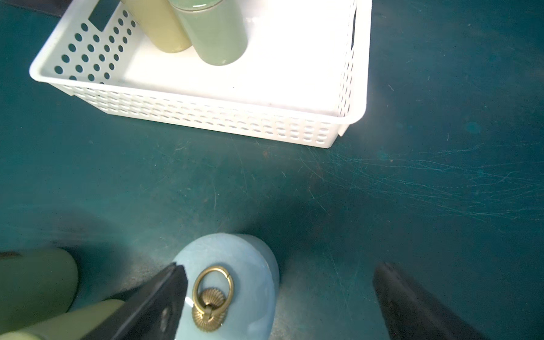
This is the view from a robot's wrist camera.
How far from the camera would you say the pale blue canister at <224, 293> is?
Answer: Approximately 130 mm
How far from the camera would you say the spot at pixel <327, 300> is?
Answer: Approximately 215 mm
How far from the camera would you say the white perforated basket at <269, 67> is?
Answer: Approximately 300 mm
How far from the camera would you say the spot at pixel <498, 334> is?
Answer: Approximately 198 mm
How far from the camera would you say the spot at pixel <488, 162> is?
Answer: Approximately 243 mm
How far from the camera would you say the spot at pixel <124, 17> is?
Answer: Approximately 287 mm
